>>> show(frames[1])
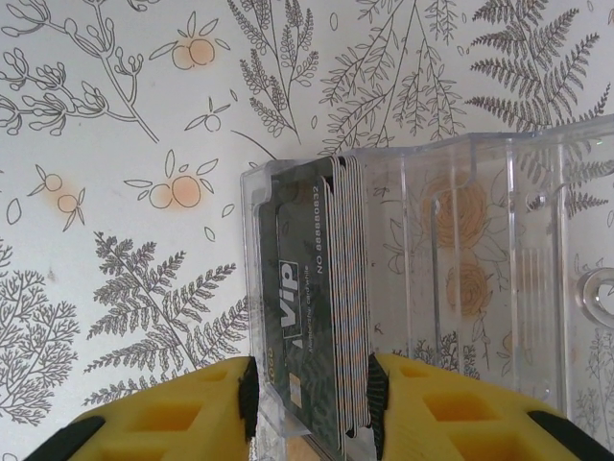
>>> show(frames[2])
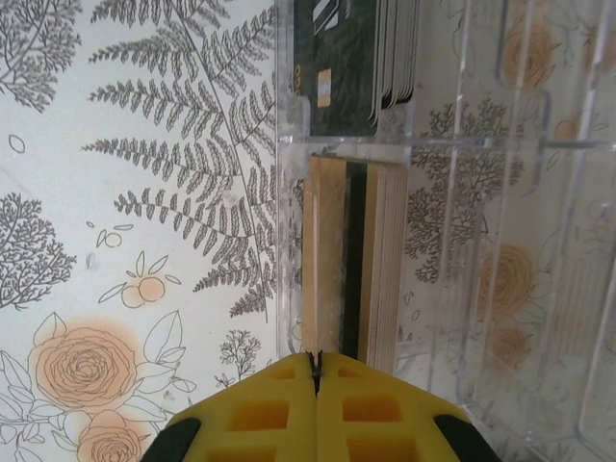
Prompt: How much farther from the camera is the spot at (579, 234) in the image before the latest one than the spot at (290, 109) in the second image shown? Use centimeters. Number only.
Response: 7.2

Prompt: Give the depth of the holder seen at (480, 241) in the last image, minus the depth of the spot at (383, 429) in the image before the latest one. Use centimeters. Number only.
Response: 10.0

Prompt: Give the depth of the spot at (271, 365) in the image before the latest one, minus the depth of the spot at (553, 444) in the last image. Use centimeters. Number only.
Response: -7.6

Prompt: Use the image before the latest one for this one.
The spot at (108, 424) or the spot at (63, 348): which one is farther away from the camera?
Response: spot at (63, 348)

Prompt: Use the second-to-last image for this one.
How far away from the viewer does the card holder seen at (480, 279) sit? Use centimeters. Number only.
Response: 19.4

